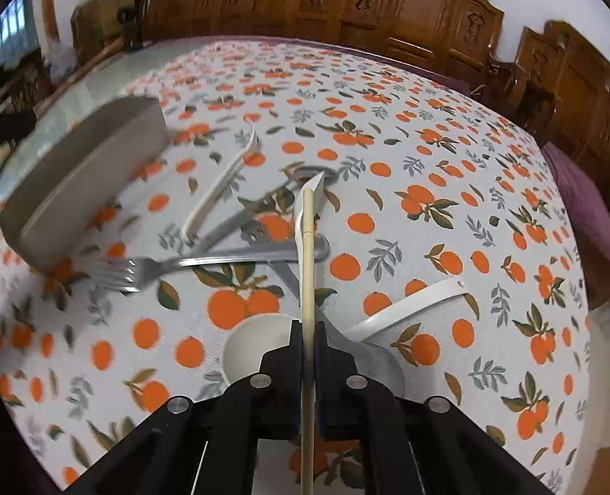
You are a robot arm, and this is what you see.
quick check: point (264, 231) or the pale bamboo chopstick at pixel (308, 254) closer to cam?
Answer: the pale bamboo chopstick at pixel (308, 254)
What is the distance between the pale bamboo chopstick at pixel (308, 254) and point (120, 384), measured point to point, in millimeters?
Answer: approximately 146 millimeters
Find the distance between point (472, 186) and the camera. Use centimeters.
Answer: approximately 24.5 centimeters
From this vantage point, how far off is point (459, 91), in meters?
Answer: approximately 0.742 meters
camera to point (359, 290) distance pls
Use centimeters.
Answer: approximately 16.9 centimeters
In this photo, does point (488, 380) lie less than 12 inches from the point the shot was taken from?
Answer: yes
